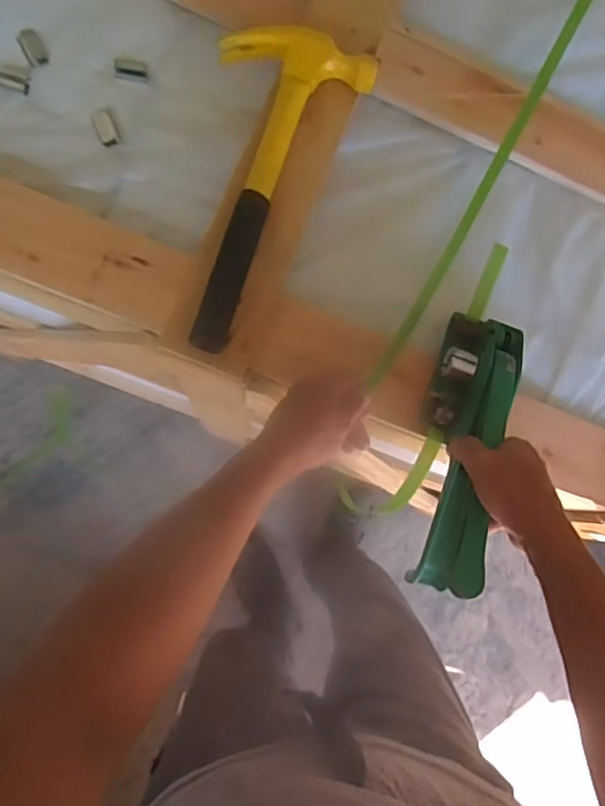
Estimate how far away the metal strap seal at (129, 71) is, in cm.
59.2
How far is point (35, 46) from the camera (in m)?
0.574
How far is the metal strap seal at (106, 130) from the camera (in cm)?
57.8
